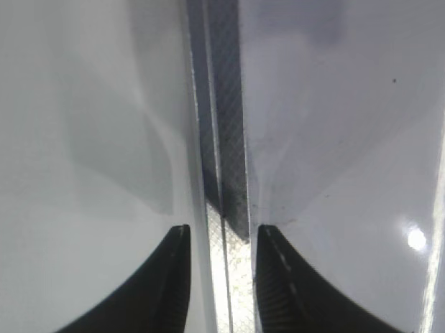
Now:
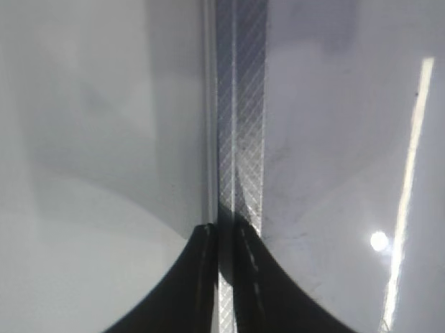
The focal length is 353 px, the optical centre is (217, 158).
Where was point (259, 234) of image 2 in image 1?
[249, 220]
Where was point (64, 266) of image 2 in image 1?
[72, 253]
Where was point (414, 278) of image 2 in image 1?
[414, 264]
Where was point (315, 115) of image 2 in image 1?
[298, 106]
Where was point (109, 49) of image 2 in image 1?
[100, 55]
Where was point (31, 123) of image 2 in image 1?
[35, 124]
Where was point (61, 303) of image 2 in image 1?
[71, 287]
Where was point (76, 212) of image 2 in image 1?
[80, 203]
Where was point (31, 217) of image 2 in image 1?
[41, 208]
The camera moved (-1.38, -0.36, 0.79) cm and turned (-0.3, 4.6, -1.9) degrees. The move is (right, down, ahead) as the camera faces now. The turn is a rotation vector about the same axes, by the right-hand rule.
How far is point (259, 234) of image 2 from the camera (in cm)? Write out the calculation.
Same point in image 1: (249, 220)
Lens distortion: small
With the camera's turn undone = (249, 220) rotated by (0.3, -4.6, 1.9) degrees = (219, 218)
Shift in x = 219 − 259 = -40 px
Pixels from centre = 219 − 217 = 2 px
Depth = (focal length × move right − pixels from centre × move ahead) ÷ shift = (353 × (-1.38) − 2 × 0.79) ÷ (-40) = (-487.14 − 1.58) ÷ (-40) = -488.72 ÷ (-40) = 12.2 cm
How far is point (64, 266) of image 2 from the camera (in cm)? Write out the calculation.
Same point in image 1: (72, 253)
Lens distortion: small
With the camera's turn undone = (72, 253) rotated by (0.3, -4.6, 1.9) degrees = (35, 249)
Shift in x = 35 − 64 = -29 px
Pixels from centre = 35 − 217 = -182 px
Depth = (focal length × move right − pixels from centre × move ahead) ÷ shift = (353 × (-1.38) − (-182) × 0.79) ÷ (-29) = (-487.14 − (-143.78)) ÷ (-29) = -343.36 ÷ (-29) = 11.8 cm
